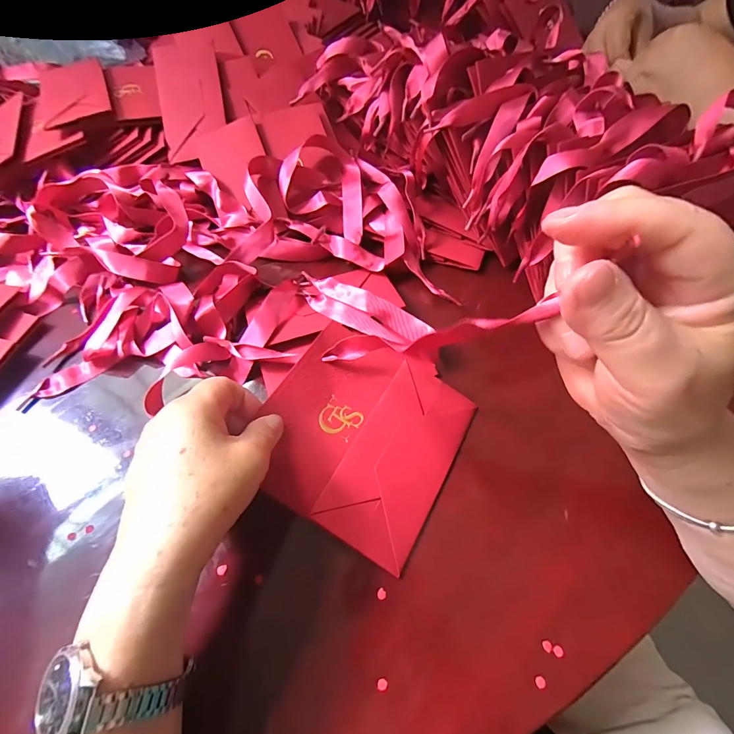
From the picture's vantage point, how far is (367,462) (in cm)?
25.6

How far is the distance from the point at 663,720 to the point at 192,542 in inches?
19.43

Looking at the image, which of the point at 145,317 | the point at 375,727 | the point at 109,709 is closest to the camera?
the point at 109,709

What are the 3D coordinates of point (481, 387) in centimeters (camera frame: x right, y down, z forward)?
(9.7, 1.8, 31.5)

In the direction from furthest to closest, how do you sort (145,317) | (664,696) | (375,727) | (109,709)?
1. (664,696)
2. (145,317)
3. (375,727)
4. (109,709)

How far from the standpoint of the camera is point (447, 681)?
21.1cm

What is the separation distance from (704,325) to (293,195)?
38.4cm

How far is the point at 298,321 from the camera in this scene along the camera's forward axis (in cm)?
32.8

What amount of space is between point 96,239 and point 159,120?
16.5 centimetres

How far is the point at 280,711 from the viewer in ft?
0.682

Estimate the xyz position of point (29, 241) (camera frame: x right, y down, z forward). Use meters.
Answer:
(-0.352, -0.131, 0.385)

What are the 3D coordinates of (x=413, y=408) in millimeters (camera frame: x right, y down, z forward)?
(35, 32, 281)

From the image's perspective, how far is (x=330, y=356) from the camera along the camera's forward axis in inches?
11.20

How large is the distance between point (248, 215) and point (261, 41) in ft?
0.915

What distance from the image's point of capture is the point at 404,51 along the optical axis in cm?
37.1

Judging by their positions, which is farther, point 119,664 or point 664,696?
point 664,696

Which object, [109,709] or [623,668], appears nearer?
[109,709]

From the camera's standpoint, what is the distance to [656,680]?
39.0 centimetres

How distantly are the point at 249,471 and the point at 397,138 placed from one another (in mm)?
390

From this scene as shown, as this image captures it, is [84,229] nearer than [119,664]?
No

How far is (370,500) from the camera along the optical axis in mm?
247

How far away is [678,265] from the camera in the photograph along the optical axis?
0.122 meters

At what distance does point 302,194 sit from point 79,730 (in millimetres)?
426
